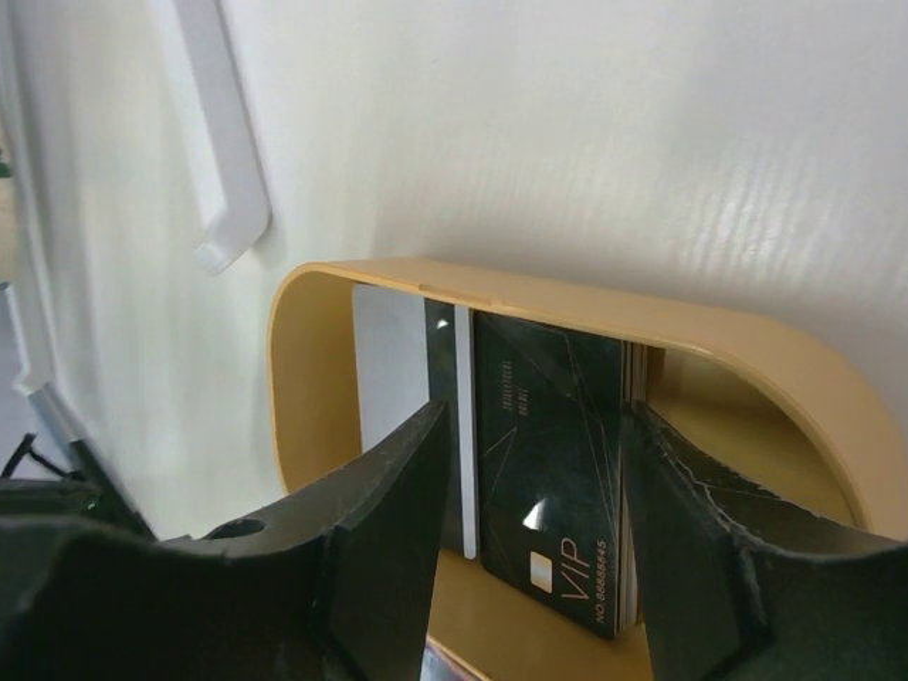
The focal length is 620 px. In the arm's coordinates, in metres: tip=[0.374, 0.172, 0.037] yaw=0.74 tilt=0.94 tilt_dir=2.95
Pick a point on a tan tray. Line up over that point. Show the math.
Tan tray: at (771, 365)
Where the gripper would land: (555, 404)
Gap right in the picture ≈ 0.058 m
Gap up in the picture ≈ 0.020 m
Picture right, in the arm's axes = (cos(yaw), sin(yaw)) = (cos(0.74), sin(0.74)) = (0.738, 0.674)
Picture up, in the arm's axes = (-sin(yaw), cos(yaw)) = (-0.674, 0.738)
Move = gap right * picture right + gap up * picture up = 0.058 * (0.738, 0.674) + 0.020 * (-0.674, 0.738) = (0.029, 0.054) m
New position = tip + move = (0.374, 0.172) + (0.029, 0.054) = (0.403, 0.226) m
Distance to move = sqrt(0.029^2 + 0.054^2) = 0.061 m
Lined up to begin with (within 0.02 m)? 0.061 >= 0.02, so no
